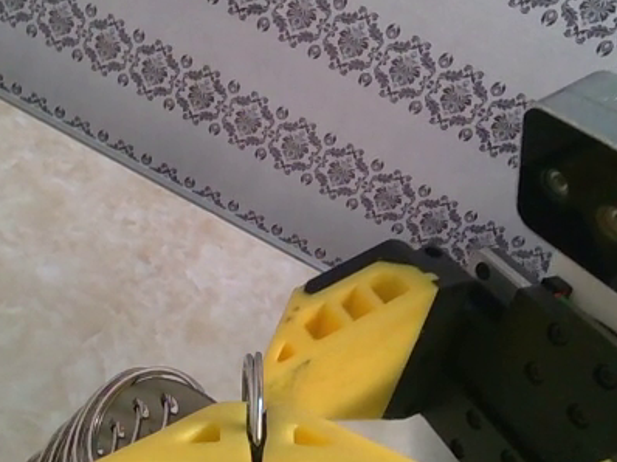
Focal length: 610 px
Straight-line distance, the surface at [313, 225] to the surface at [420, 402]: 52 centimeters.
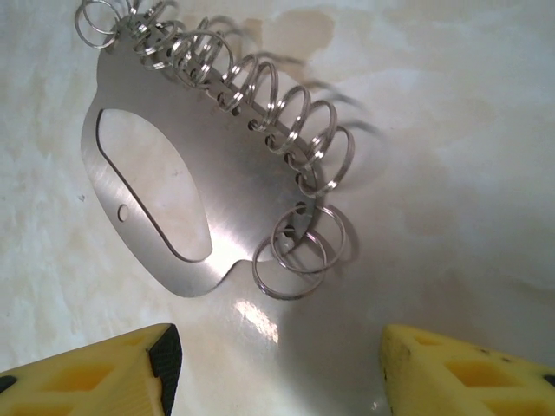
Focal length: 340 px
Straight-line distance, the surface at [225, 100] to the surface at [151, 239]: 7 centimeters.
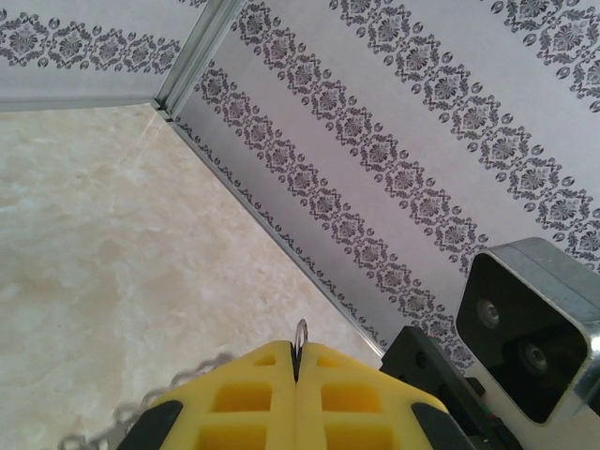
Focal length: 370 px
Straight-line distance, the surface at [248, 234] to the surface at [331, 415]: 54 centimeters.
